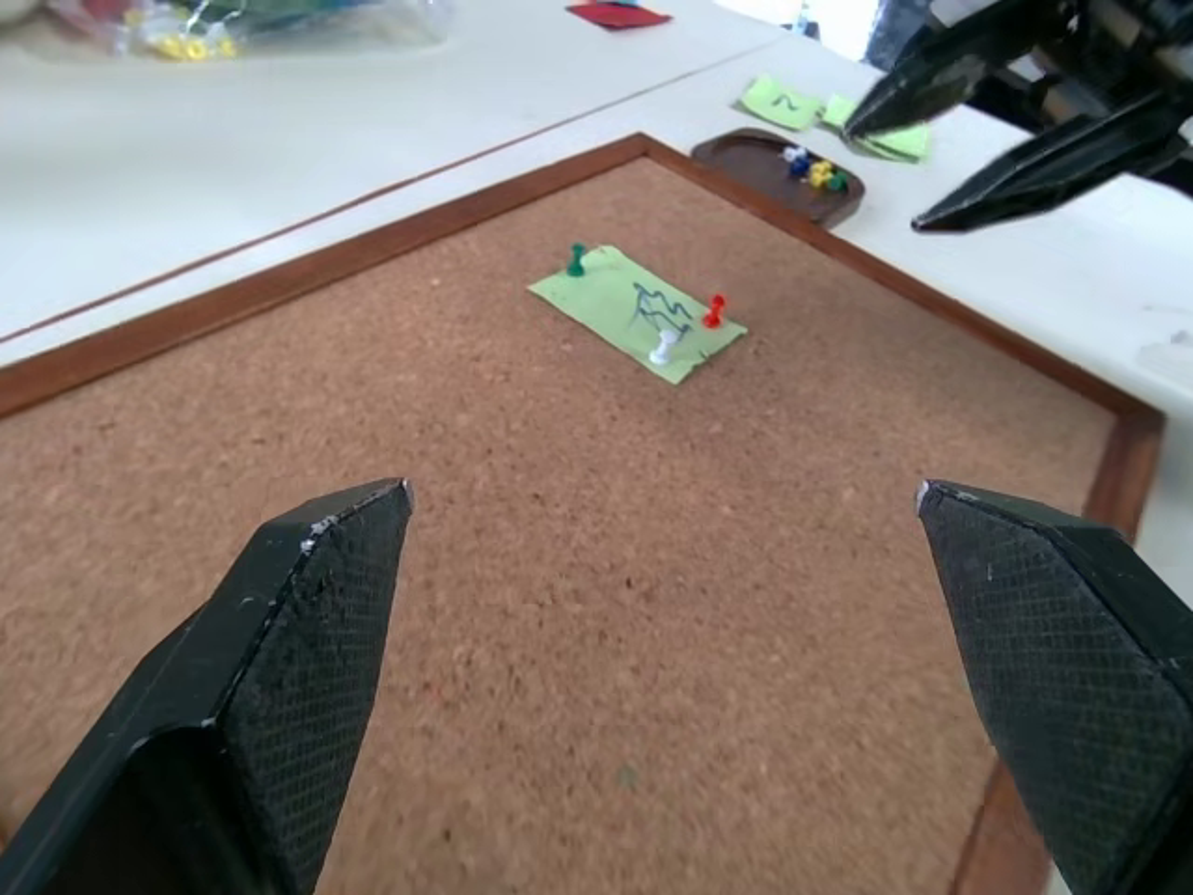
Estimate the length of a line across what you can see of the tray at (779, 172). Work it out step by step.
Actual span ≈ 9.2 cm
Edge pixels: (713, 139), (855, 210)
Span in the image = √((855 - 713)² + (210 - 139)²) = 159 px
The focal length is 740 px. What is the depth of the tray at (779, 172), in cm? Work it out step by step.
Depth = focal length · actual span / span in the image = 740 · 9.2 / 159 = 42.8 cm
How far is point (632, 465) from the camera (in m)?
0.238
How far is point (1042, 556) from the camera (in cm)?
7.6
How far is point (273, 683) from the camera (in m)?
0.065
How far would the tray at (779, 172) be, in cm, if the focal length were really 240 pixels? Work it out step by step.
Depth = focal length · actual span / span in the image = 240 · 9.2 / 159 = 13.9 cm
